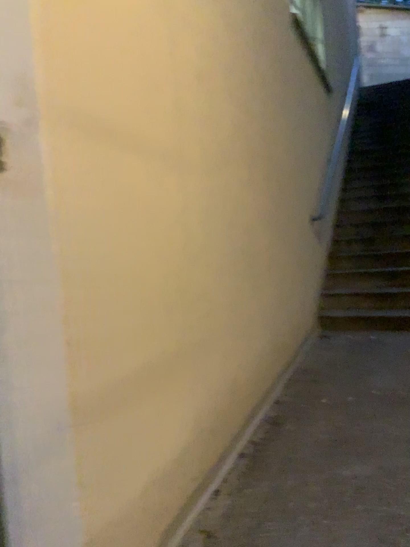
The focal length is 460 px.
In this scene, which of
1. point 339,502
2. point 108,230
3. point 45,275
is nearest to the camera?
point 45,275

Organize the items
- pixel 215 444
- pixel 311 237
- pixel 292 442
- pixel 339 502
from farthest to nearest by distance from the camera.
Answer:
pixel 311 237, pixel 292 442, pixel 215 444, pixel 339 502

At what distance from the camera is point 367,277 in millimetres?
4766

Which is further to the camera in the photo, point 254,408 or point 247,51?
point 247,51

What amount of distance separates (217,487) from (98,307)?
0.96 meters

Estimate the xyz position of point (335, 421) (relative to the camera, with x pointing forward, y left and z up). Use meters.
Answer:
(2.19, -0.63, -0.73)

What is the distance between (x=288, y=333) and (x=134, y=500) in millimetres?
1980

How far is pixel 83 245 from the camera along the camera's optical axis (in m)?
1.12

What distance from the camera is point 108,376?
1178 millimetres

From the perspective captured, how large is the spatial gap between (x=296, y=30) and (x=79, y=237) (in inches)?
146

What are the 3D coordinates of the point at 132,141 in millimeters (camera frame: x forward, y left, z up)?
(1353, 211, 372)

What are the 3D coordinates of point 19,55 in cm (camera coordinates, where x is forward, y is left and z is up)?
(105, 42, 48)

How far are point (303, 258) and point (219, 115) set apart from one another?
1.89 metres

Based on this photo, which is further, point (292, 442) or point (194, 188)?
point (292, 442)

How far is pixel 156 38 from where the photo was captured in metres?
1.51

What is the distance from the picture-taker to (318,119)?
4.73 metres

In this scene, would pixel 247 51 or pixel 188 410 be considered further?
pixel 247 51

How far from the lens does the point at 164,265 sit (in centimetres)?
149

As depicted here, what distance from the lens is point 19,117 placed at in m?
1.06

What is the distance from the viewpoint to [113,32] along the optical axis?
1278 mm

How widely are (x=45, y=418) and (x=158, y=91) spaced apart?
41.6 inches

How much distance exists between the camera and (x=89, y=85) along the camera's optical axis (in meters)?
1.18

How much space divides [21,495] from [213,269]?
1069mm
